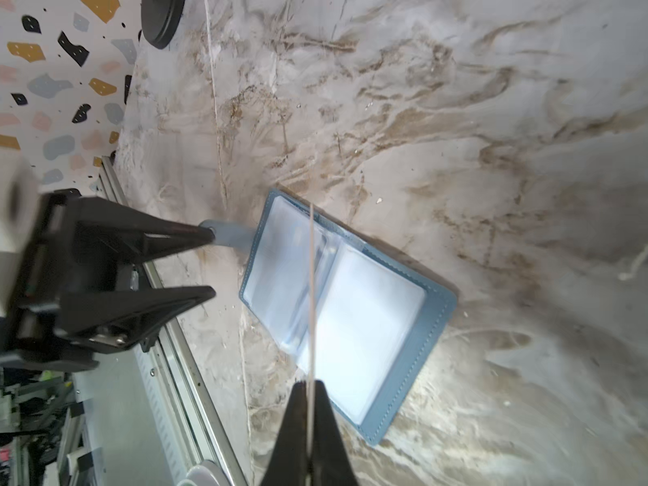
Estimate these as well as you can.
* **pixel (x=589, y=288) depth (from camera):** 11.8 cm
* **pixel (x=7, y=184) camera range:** 11.2 cm
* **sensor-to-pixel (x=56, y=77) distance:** 44.1 cm
